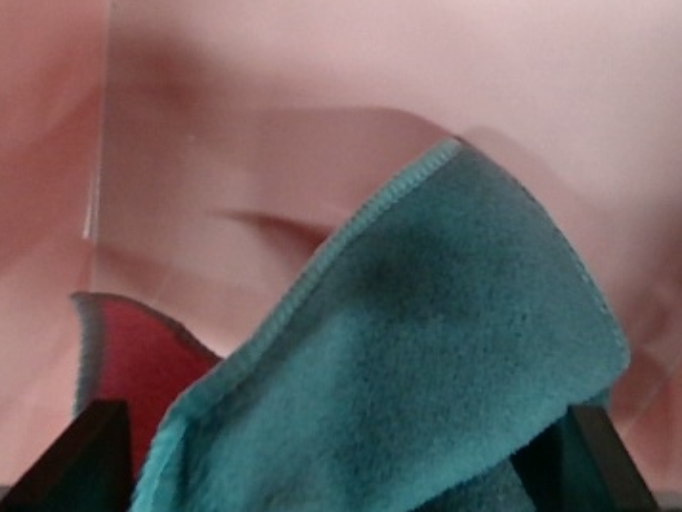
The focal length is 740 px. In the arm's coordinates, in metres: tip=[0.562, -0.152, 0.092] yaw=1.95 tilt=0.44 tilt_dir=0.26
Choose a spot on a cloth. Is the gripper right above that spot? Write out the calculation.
Cloth: pixel (400, 398)
Going straight down, the gripper lands at: (355, 421)
Error right in the image ≈ 0.010 m
Error up in the image ≈ 0.011 m
Image right, in the arm's axes = (cos(yaw), sin(yaw)) = (cos(1.95), sin(1.95)) = (-0.370, 0.929)
Image up, in the arm's axes = (-sin(yaw), cos(yaw)) = (-0.929, -0.370)
Move = error right * image right + error up * image up = 0.010 * (-0.370, 0.929) + 0.011 * (-0.929, -0.370) = (-0.014, 0.005) m
Target = tip + move = (0.562, -0.152) + (-0.014, 0.005) = (0.548, -0.147) m
Length of the move = sqrt((-0.014)^2 + 0.005^2) = 0.015 m
Lined up (within 0.02 m)? 0.015 < 0.02, so yes
